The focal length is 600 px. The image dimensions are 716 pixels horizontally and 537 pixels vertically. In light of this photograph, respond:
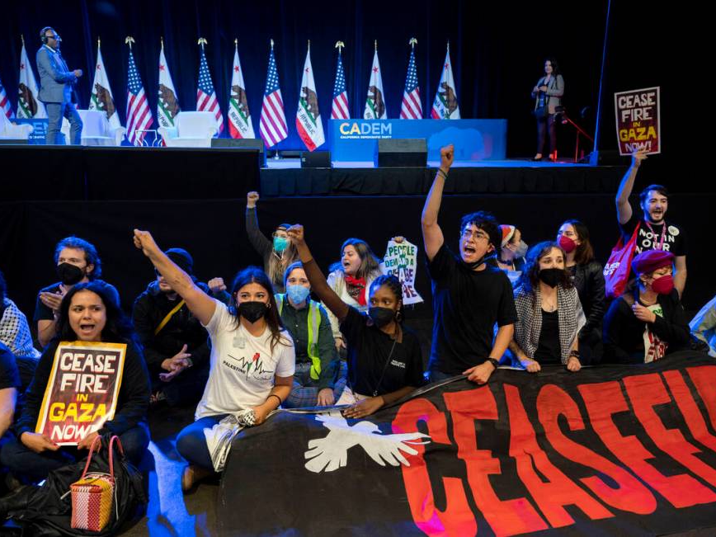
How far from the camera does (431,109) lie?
44.1ft

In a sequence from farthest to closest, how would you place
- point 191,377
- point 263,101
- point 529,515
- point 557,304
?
point 263,101
point 191,377
point 557,304
point 529,515

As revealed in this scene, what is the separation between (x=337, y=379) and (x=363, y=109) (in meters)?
9.87

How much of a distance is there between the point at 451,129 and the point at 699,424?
301 inches

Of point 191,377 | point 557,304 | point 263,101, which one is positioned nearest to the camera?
point 557,304

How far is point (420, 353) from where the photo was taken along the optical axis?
361cm

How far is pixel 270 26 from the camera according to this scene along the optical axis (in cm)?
1279

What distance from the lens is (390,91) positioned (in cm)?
1342

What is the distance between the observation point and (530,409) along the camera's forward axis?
350 centimetres

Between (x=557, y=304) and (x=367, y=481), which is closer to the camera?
(x=367, y=481)

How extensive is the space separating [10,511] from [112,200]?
3.94 metres

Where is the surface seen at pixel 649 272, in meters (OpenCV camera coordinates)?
(1.96, 0.03, 3.98)

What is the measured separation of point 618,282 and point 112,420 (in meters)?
4.08

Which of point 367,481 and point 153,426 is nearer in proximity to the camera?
point 367,481

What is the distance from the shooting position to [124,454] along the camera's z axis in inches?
120

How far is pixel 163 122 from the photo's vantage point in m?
12.1

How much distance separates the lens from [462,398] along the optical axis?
3.44 metres

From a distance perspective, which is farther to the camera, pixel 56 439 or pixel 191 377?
pixel 191 377

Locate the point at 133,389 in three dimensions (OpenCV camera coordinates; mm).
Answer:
(-1210, 654, 3273)

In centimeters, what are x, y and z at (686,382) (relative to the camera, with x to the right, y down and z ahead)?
(207, 72, 373)

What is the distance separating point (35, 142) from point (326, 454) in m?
7.88

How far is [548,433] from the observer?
11.4 feet

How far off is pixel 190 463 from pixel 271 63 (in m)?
10.4
